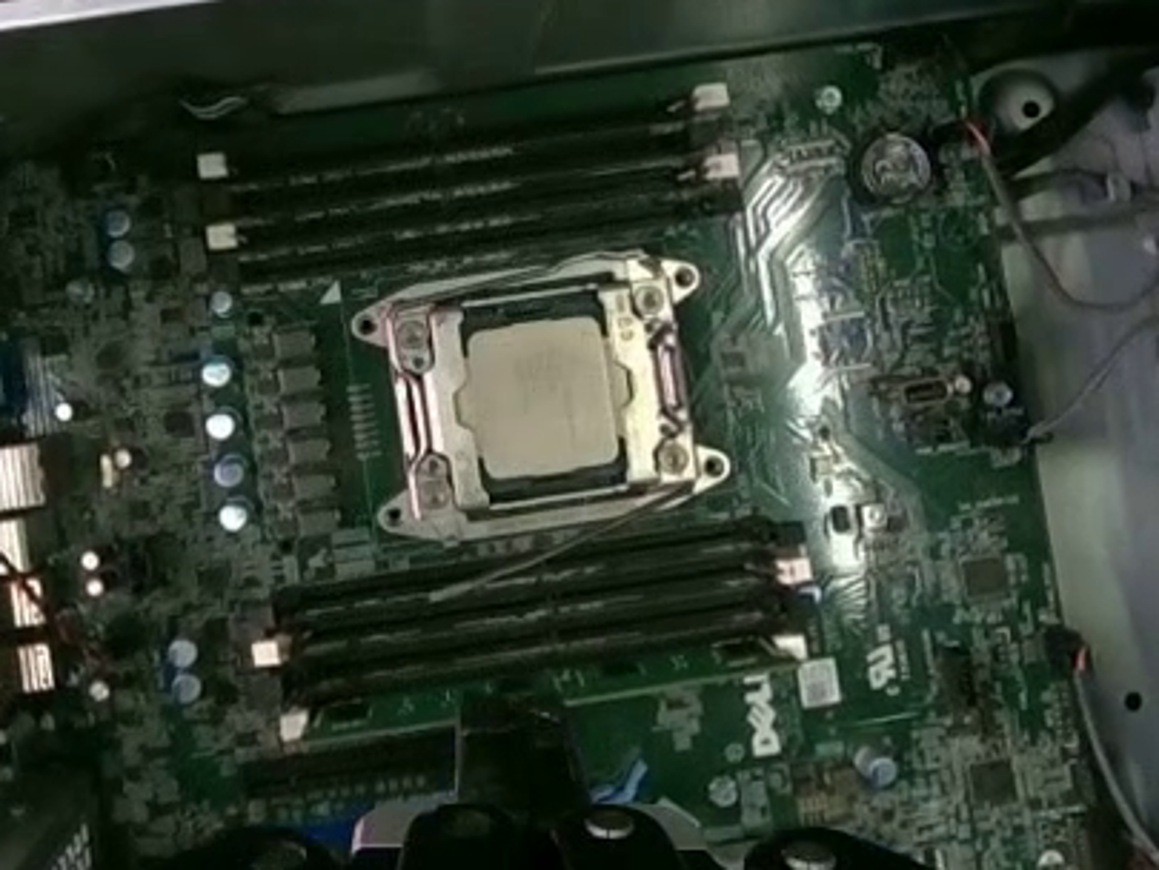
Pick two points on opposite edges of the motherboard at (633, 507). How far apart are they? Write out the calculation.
True size ≈ 29.1 cm
Edges: (32, 558), (1033, 474)
Apparent size = sqrt((1033 - 32)^2 + (558 - 474)^2) = 1005 px
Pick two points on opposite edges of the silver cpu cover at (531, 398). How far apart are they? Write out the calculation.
True size ≈ 8.3 cm
Edges: (400, 419), (683, 374)
Apparent size = sqrt((683 - 400)^2 + (419 - 374)^2) = 287 px
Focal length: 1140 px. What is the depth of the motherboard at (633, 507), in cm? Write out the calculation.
Depth = focal length * true size / apparent size = 1140 * 29.1 / 1005 = 33.0 cm
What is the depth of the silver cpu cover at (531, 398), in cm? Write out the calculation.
Depth = focal length * true size / apparent size = 1140 * 8.3 / 287 = 33.0 cm
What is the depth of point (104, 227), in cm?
33.1
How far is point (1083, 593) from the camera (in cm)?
34.4
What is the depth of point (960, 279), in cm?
33.7
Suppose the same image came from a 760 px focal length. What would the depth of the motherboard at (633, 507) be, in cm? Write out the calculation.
Depth = focal length * true size / apparent size = 760 * 29.1 / 1005 = 22.0 cm
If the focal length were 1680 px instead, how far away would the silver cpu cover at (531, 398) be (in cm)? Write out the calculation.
Depth = focal length * true size / apparent size = 1680 * 8.3 / 287 = 48.6 cm
